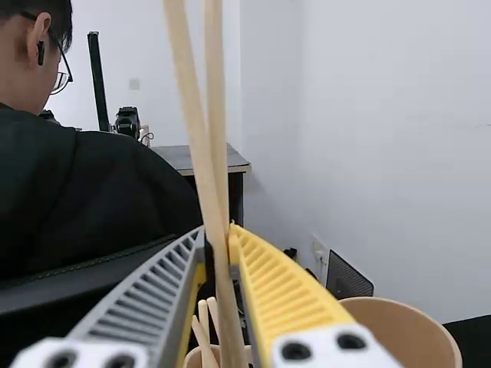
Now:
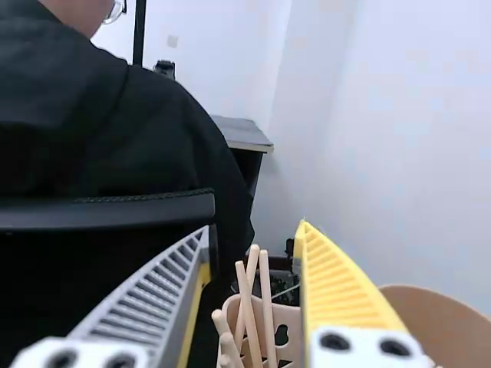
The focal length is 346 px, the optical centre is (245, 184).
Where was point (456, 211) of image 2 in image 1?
[438, 153]
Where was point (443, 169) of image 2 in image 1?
[419, 112]
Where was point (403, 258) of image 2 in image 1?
[395, 208]
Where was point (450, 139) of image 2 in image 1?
[422, 81]
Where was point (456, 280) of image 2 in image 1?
[448, 220]
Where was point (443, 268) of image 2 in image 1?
[435, 211]
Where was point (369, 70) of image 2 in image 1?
[333, 24]
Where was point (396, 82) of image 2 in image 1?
[361, 32]
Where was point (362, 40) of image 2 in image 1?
out of view
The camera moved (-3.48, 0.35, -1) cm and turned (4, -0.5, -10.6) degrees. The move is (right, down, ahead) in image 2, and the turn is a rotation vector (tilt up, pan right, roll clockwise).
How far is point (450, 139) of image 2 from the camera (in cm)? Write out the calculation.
Same point in image 1: (422, 81)
Lens distortion: small
Corrected for the turn = (422, 81) rotated by (-4, 0.5, 10.6) degrees = (437, 140)
Parallax in x = 437 - 450 = -13 px
Pixels from centre = 437 - 245 = 192 px
Depth = (focal length × move right - pixels from centre × move ahead) / parallax = (346 × (-3.48) - 192 × (-1)) / (-13) = (-1204.08 - (-192)) / (-13) = -1012.08 / (-13) = 77.9 cm
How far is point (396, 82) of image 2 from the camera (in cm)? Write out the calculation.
Same point in image 1: (361, 32)
Lens distortion: small
Corrected for the turn = (361, 32) rotated by (-4, 0.5, 10.6) degrees = (385, 83)
Parallax in x = 385 - 396 = -11 px
Pixels from centre = 385 - 245 = 140 px
Depth = (focal length × move right - pixels from centre × move ahead) / parallax = (346 × (-3.48) - 140 × (-1)) / (-11) = (-1204.08 - (-140)) / (-11) = -1064.08 / (-11) = 96.7 cm
